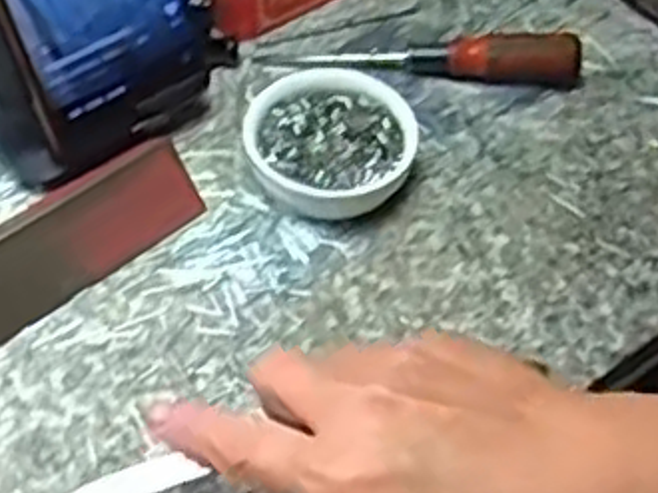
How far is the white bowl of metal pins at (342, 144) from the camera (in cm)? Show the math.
Edges: (240, 144), (419, 144)
Real size: about 7.8 cm
Apparent size = 419 - 240 = 179 px
Focal length: about 1130 px
Distance from the camera = focal length * real size / apparent size = 1130 * 7.8 / 179 = 49.2 cm
